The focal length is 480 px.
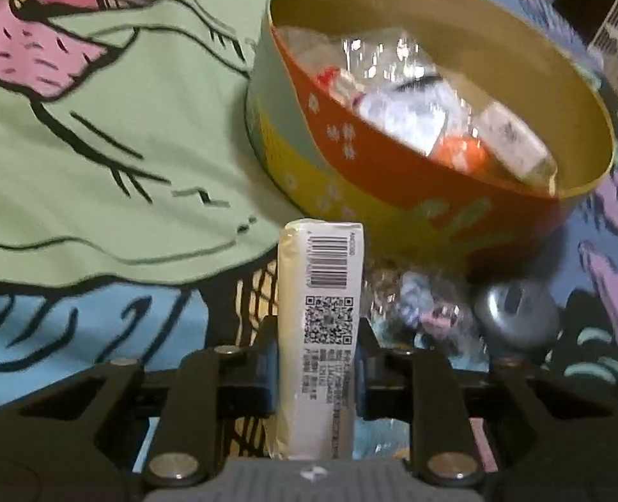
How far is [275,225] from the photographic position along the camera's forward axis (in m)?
0.27

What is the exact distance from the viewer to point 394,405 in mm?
99

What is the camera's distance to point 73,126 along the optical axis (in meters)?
0.26

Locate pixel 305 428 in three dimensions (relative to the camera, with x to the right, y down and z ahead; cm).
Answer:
(-0.1, 5.0, 12.9)

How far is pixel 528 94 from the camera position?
14.98 inches

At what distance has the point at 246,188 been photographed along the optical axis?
277 millimetres

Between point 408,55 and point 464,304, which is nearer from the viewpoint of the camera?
point 464,304

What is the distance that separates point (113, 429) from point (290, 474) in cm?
3.5

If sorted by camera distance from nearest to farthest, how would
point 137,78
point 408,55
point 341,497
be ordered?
point 341,497
point 137,78
point 408,55

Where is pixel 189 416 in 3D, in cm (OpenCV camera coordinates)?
(-2.0, 2.9, 7.7)

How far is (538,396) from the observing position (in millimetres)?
84

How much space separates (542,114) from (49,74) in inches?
15.65

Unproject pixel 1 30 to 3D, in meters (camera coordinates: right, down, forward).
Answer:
(-0.251, -0.173, 0.298)

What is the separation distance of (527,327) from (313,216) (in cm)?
14.0

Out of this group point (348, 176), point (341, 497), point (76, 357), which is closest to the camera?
point (341, 497)

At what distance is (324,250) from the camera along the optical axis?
12.6 cm

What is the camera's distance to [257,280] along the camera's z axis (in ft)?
0.81

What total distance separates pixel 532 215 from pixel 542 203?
11 mm

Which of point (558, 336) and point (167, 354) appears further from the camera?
point (558, 336)

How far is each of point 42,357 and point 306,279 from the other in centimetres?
13.9

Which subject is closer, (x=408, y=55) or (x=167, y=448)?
(x=167, y=448)

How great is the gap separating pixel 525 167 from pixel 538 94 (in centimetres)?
13.3

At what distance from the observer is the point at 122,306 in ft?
0.64
